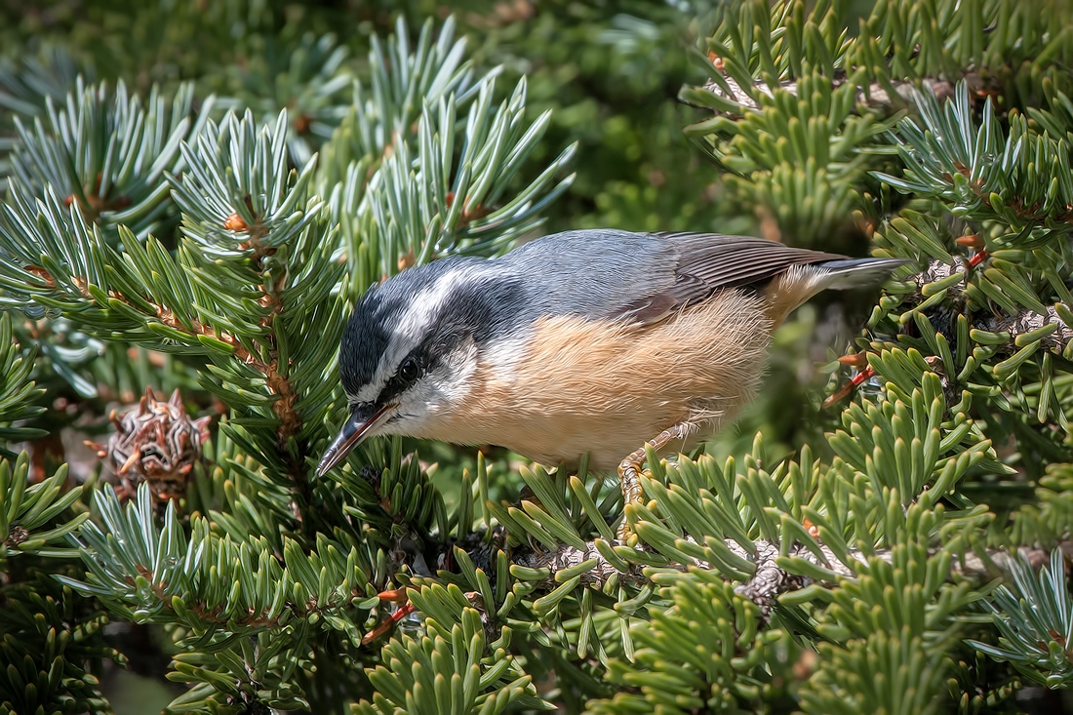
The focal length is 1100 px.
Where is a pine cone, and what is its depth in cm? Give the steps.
Position in the image: (154, 447)
Edges: (120, 496), (183, 407)
Span in the image = √((183 − 120)² + (496 − 407)²) = 109 px
Real span ≈ 1.8 cm
Depth = focal length × real span ÷ span in the image = 1100 × 1.8 ÷ 109 = 18.2 cm
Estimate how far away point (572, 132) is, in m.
0.240
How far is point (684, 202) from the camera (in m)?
0.236
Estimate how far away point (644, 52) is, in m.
0.230
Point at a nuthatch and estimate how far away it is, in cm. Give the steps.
Position in the image: (579, 341)
Edges: (343, 384), (897, 264)
Span in the image = √((897 − 343)² + (384 − 264)²) = 567 px
Real span ≈ 11.0 cm
Depth = focal length × real span ÷ span in the image = 1100 × 11.0 ÷ 567 = 21.3 cm
